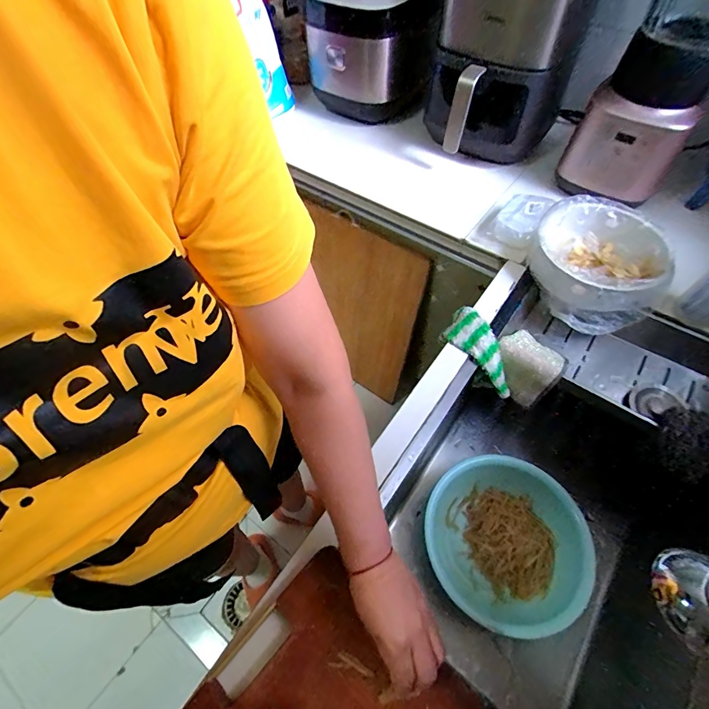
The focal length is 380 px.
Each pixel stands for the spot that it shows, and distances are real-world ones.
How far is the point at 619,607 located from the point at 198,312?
2.659ft

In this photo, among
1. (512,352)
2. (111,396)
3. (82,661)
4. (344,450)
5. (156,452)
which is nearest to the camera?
(111,396)

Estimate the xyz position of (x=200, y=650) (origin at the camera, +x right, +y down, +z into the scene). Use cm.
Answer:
(-41.1, 78.9, 101.0)

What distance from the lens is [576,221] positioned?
2.262ft

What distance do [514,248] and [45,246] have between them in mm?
706

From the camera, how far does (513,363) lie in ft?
1.96

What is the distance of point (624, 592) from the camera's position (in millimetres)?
638

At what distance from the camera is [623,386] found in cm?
61.4

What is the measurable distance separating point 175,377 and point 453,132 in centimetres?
81.8

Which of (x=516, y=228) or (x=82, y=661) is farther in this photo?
(x=82, y=661)

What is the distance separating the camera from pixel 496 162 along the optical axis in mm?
809

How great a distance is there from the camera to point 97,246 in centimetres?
15.6

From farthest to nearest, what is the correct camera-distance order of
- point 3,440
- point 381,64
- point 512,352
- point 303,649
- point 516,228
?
point 381,64 > point 516,228 > point 512,352 > point 303,649 > point 3,440

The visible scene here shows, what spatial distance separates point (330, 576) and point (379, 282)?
2.407 feet

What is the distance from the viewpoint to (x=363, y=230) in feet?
3.04

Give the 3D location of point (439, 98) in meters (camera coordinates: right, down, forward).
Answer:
(0.184, -0.557, 0.824)

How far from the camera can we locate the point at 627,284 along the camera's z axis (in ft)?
1.88

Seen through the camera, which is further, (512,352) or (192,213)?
(512,352)

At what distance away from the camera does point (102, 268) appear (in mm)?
161

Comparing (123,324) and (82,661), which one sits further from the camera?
(82,661)

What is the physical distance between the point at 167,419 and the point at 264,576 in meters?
1.03

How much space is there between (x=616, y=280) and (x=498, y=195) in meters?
0.31

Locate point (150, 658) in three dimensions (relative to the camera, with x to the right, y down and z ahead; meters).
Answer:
(-0.541, 0.807, 1.005)
